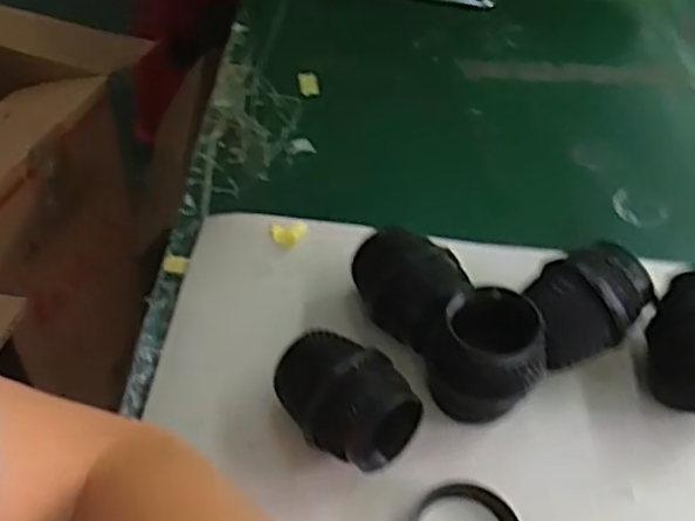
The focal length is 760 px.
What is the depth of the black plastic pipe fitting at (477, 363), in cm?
33.1
